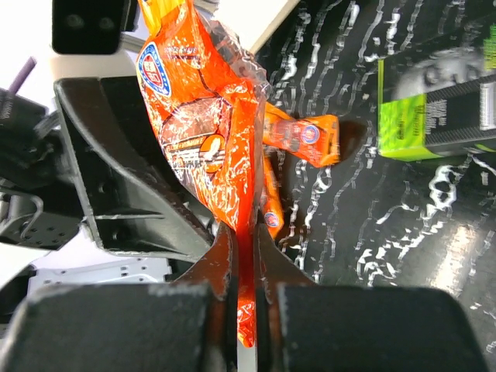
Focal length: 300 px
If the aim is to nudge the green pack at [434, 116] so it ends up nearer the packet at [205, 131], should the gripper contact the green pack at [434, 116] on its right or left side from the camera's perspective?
right
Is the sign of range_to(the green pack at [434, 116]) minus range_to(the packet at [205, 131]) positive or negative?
positive
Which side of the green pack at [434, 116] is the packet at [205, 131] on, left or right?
left
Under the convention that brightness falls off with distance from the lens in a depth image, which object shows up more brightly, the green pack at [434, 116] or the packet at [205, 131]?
the packet
